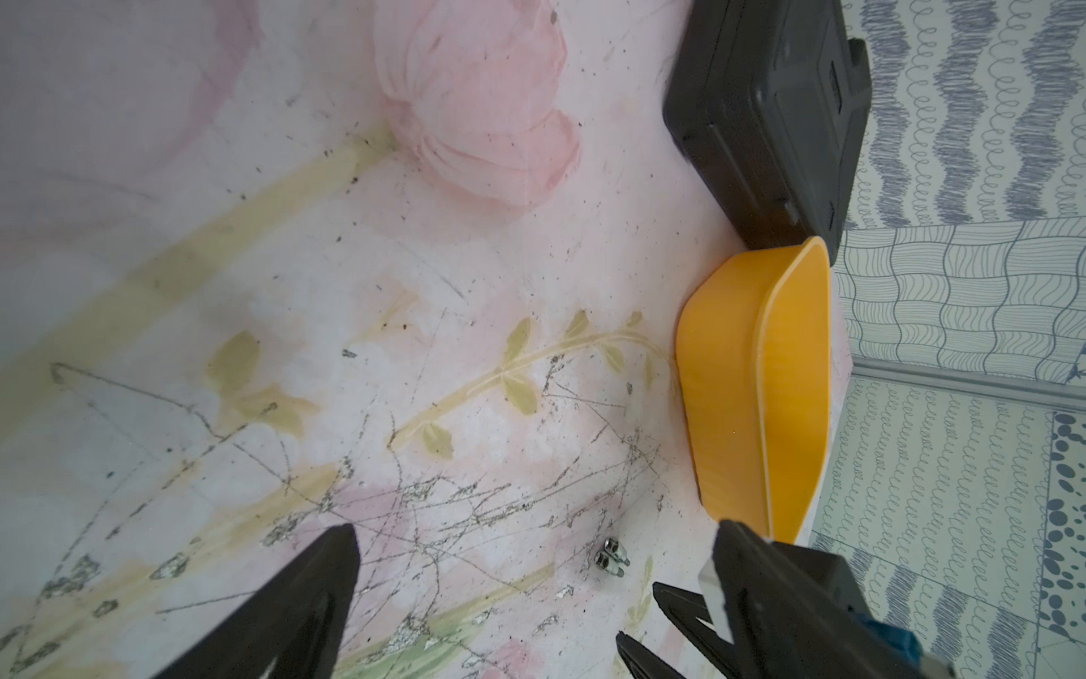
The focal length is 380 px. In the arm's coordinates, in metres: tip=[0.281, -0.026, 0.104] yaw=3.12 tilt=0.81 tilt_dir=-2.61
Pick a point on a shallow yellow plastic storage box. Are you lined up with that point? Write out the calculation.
Shallow yellow plastic storage box: at (752, 343)
Spot straight below the gripper: (399, 448)
Offset right in the picture: about 0.198 m
Offset up in the picture: about 0.031 m
Picture right, in the arm's axes = (cos(yaw), sin(yaw)) = (cos(3.12), sin(3.12)) = (-1.000, 0.022)
Picture up, in the arm's axes = (-sin(yaw), cos(yaw)) = (-0.022, -1.000)
Move = offset right * picture right + offset up * picture up = 0.198 * (-1.000, 0.022) + 0.031 * (-0.022, -1.000) = (-0.199, -0.027) m
Target = tip + move = (0.281, -0.026) + (-0.199, -0.027) = (0.082, -0.053) m
Distance to move = sqrt((-0.199)^2 + (-0.027)^2) = 0.201 m
Lined up (within 0.02 m)? 0.201 >= 0.02, so no
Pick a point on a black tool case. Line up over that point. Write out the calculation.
Black tool case: at (767, 104)
Spot straight below the gripper: (399, 448)
Offset right in the picture: about 0.189 m
Offset up in the picture: about 0.161 m
Picture right, in the arm's axes = (cos(yaw), sin(yaw)) = (cos(3.12), sin(3.12)) = (-1.000, 0.022)
Picture up, in the arm's axes = (-sin(yaw), cos(yaw)) = (-0.022, -1.000)
Move = offset right * picture right + offset up * picture up = 0.189 * (-1.000, 0.022) + 0.161 * (-0.022, -1.000) = (-0.193, -0.157) m
Target = tip + move = (0.281, -0.026) + (-0.193, -0.157) = (0.088, -0.183) m
Distance to move = sqrt((-0.193)^2 + (-0.157)^2) = 0.249 m
Lined up before moving (within 0.02 m)? 0.249 >= 0.02, so no
